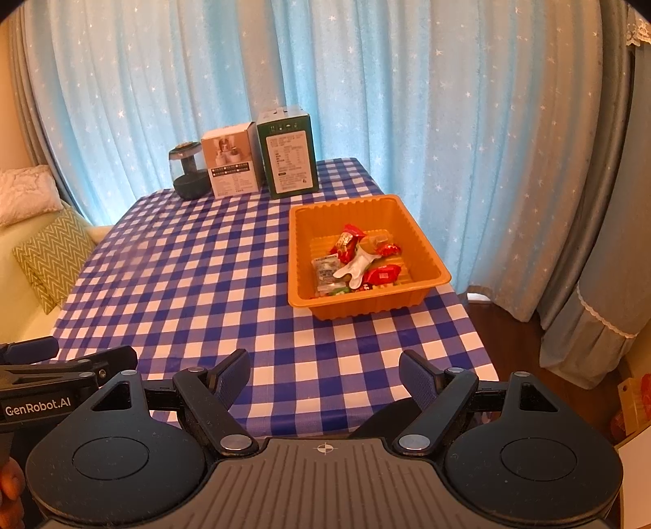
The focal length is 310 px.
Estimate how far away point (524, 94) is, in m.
0.72
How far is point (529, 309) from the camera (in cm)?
119.6
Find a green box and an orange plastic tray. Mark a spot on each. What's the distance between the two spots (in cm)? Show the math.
Green box: at (285, 127), depth ≈ 64.1 cm
Orange plastic tray: at (315, 224), depth ≈ 58.4 cm
Gap in the image plane ≈ 25.8 cm
Depth gap = 64.1 − 58.4 = 5.7 cm
Total distance = √(gap in the image plane² + depth gap²) = √(25.8² + 5.7²) = 26.4 cm
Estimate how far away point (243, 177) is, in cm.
78.4
